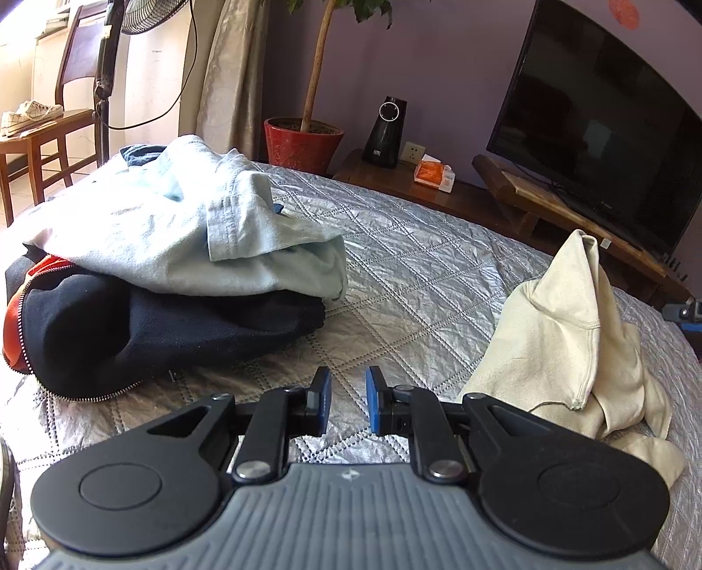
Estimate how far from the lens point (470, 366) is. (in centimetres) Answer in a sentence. Point (470, 366) has a depth from the camera of 26.1 centimetres.
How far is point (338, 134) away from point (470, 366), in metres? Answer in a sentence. The estimated distance from point (470, 366) to point (338, 134) is 0.855 metres.
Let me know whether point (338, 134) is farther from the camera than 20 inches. Yep
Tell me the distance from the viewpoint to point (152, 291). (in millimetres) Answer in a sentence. The distance from the camera to point (152, 291) is 183 millimetres.
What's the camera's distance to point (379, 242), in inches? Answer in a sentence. The distance between the lens and point (379, 242) is 15.1 inches.
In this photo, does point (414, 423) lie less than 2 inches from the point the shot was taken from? Nope
